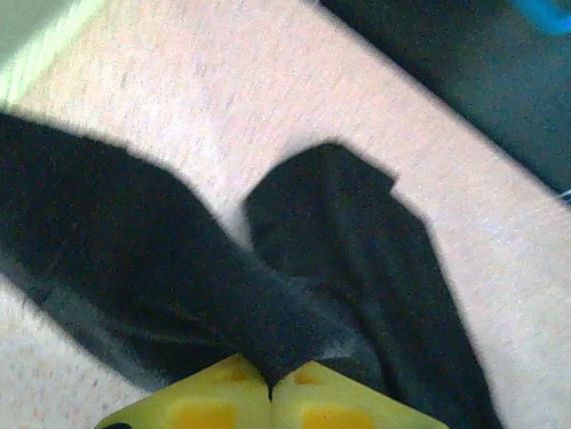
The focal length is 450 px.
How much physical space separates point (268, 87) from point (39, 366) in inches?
12.20

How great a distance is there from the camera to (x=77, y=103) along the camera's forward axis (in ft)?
1.050

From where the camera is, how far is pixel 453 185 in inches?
21.98

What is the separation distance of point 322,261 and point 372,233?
0.073 meters

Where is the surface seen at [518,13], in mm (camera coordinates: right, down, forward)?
(263, -227, 512)

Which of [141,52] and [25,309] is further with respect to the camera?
[141,52]

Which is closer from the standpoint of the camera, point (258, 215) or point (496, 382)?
point (258, 215)

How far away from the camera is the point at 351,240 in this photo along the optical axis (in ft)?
1.385

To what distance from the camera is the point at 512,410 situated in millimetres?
476

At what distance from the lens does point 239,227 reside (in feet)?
1.191

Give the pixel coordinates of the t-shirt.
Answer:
(128, 253)

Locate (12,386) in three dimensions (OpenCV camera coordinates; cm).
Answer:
(-15.4, 9.7, 24.1)

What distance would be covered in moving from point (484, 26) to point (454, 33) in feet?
0.108

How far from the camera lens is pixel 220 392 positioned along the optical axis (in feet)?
0.238

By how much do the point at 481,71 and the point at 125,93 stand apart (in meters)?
0.455

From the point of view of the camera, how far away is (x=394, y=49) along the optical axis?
1.909 feet

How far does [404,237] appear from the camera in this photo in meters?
0.470

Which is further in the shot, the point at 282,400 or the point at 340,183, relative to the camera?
the point at 340,183
